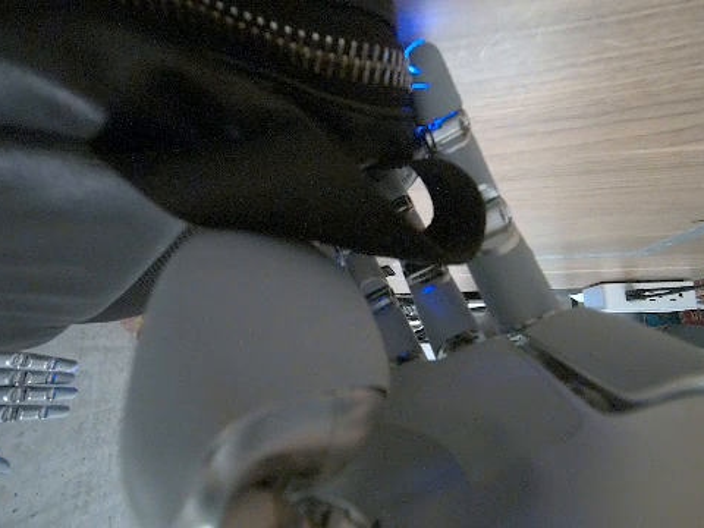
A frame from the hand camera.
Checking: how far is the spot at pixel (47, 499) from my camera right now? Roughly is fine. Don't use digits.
Eight hundred fifty-four millimetres.
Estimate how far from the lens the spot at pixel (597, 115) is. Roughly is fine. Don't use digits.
One hundred sixty-eight millimetres.
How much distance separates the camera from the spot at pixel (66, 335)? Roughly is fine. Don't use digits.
Nine hundred thirty-two millimetres.
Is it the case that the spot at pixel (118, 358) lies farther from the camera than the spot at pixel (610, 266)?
Yes.
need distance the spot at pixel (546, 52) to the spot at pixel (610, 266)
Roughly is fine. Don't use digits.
Four hundred sixty-three millimetres.
